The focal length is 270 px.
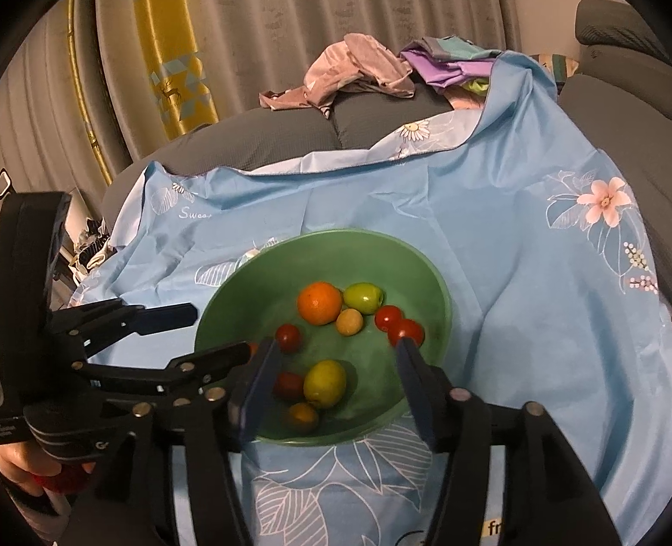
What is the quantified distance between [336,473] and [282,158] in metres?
0.57

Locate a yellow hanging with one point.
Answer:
(176, 68)

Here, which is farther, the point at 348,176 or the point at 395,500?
the point at 348,176

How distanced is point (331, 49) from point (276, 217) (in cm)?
45.0

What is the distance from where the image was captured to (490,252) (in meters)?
0.31

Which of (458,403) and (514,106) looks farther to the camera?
(514,106)

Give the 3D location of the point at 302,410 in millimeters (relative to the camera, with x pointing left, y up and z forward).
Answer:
(27, -107, 186)

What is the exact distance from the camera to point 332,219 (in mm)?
419

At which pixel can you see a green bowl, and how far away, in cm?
(438, 279), 18.6 cm

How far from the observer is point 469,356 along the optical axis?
0.21 metres

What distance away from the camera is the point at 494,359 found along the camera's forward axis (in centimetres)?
19.2

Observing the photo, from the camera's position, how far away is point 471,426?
58 millimetres

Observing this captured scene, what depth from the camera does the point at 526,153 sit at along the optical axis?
1.280 feet

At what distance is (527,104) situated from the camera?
0.36m

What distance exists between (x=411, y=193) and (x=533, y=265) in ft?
0.75

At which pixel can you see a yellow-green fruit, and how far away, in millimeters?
(325, 383), 192 millimeters

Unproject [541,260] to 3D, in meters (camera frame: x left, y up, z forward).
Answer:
(-0.270, 0.018, 0.270)

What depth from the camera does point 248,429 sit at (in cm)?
6.9

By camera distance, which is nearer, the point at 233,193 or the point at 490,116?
the point at 490,116

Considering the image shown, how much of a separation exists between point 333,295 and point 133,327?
0.18m
